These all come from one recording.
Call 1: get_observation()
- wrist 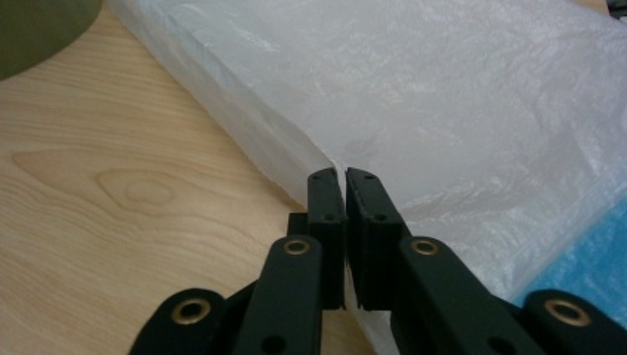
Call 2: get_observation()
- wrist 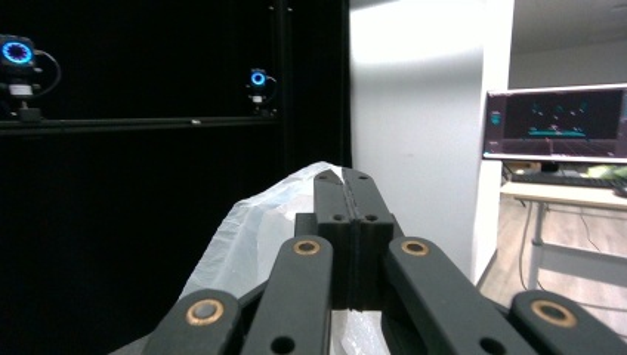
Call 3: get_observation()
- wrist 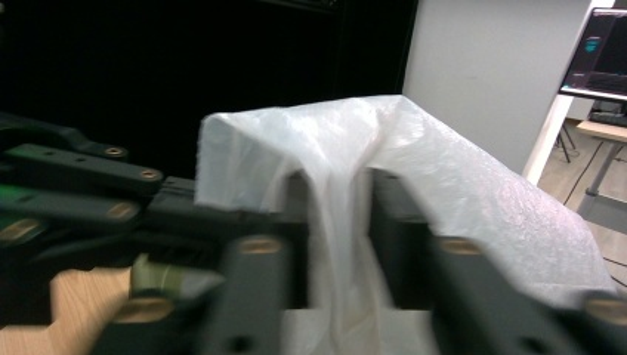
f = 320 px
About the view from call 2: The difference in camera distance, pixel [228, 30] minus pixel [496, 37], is -9 inches.
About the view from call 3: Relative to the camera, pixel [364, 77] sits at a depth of 61 inches.
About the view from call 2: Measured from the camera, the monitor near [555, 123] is 58 inches away.
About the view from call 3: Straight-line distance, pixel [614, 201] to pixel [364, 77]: 49 inches.
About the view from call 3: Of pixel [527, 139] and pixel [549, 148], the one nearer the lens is pixel [527, 139].
